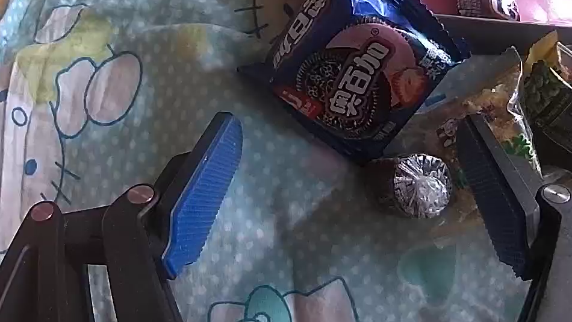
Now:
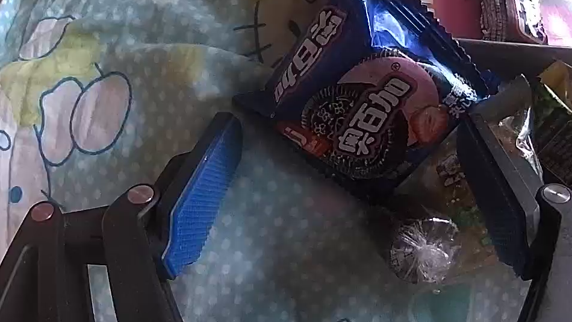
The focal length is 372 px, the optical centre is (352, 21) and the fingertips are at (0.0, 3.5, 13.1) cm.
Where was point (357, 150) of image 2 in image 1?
[347, 111]
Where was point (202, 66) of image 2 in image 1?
[207, 42]
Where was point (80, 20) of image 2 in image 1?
[94, 7]
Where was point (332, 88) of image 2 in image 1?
[321, 52]
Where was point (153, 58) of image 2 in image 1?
[162, 37]
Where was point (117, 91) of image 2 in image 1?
[128, 68]
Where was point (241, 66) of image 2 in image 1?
[242, 42]
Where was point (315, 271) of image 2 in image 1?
[310, 231]
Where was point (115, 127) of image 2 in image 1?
[127, 100]
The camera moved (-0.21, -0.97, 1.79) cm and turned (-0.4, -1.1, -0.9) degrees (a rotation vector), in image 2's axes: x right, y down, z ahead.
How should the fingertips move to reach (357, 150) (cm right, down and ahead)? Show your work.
In image 1: (347, 111)
Lens distortion: too large to triangulate
Depth by eye ≈ 11.6 cm
Right of the camera ≈ 0.2 cm
Down from the camera ≈ 4.2 cm
Offset = (right, down, depth) - fingertips = (0.2, 4.2, 11.6) - (0.0, 3.5, 13.1) = (0.2, 0.7, -1.5) cm
Between the fingers? yes
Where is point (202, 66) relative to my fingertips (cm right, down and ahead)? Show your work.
In image 1: (207, 42)
Lens distortion: small
With the camera's turn undone = (207, 42) rotated by (0.4, 1.1, 0.9) degrees = (215, 37)
Parallax in y = 37 - 66 = -29 px
Pixels from centre = 37 - 21 = 16 px
Depth = (focal length × move down - pixels from centre × move ahead) / parallax = (372 × (-0.97) - 16 × 1.79) / (-29) = (-360.84 - 28.64) / (-29) = -389.48 / (-29) = 13.4 cm
Right of the camera ≈ -5.8 cm
Down from the camera ≈ 1.7 cm
Offset = (right, down, depth) - fingertips = (-5.8, 1.7, 13.4) - (0.0, 3.5, 13.1) = (-5.8, -1.8, 0.3) cm
Between the fingers? no
